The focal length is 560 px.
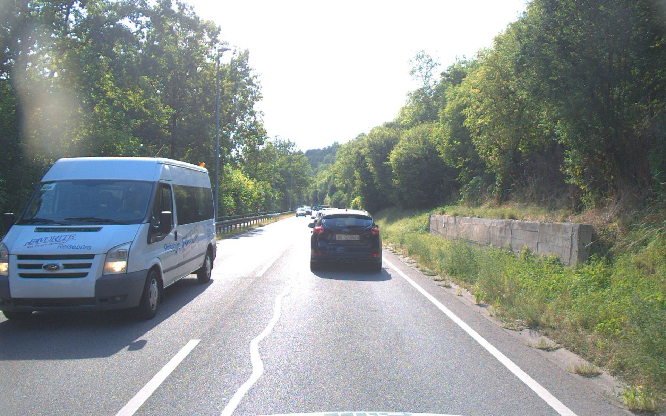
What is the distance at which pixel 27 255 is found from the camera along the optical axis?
10.7 metres

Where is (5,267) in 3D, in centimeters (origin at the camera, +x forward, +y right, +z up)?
(1021, -606, -109)

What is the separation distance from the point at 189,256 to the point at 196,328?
9.41 ft

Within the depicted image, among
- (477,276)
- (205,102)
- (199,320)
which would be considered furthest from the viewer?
(205,102)

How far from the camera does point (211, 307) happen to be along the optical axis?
850cm

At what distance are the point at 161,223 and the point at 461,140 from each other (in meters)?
22.7

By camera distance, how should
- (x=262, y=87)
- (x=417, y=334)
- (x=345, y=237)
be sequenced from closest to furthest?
(x=417, y=334)
(x=345, y=237)
(x=262, y=87)

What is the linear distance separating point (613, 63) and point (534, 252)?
4.56 m

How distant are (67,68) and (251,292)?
1473 centimetres

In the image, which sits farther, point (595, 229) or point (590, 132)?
point (590, 132)

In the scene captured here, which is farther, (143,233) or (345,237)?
(345,237)

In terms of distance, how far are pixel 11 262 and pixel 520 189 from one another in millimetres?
16499

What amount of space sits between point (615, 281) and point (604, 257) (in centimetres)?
174

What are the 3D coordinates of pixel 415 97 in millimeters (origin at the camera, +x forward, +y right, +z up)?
(46357, 6401, 8458)

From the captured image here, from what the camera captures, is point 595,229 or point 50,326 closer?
point 50,326

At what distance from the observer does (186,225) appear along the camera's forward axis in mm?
9984

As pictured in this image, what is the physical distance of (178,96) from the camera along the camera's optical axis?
39351 mm

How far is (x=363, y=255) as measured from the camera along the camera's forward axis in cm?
1312

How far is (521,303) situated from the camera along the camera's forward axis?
796 centimetres

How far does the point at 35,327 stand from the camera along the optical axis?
7.11m

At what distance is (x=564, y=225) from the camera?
37.1 feet

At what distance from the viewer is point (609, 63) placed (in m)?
12.7

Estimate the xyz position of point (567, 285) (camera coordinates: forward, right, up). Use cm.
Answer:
(909, 372, -125)
